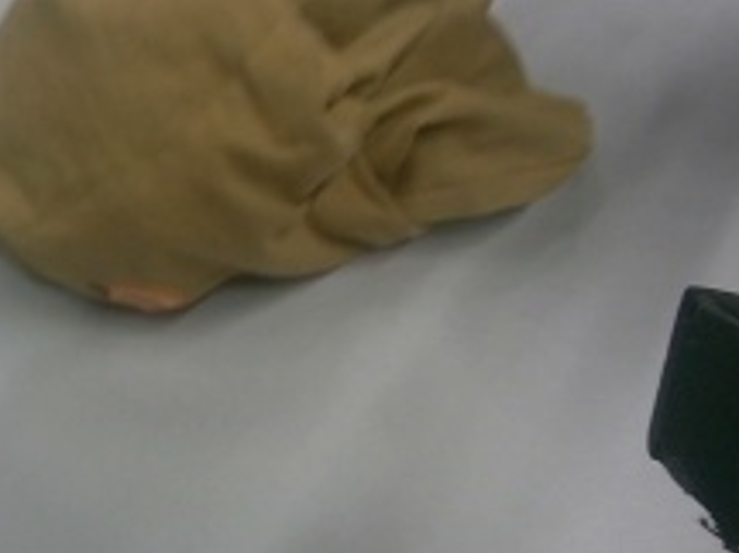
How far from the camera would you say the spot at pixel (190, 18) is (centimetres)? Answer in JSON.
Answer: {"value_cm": 16}
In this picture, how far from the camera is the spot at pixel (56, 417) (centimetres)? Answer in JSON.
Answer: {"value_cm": 17}
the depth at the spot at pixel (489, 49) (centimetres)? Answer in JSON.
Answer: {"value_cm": 22}
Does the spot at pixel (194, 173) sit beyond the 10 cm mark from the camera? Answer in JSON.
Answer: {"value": true}
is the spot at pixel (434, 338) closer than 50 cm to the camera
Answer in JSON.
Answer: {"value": true}
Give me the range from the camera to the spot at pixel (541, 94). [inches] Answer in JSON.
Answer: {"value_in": 9}
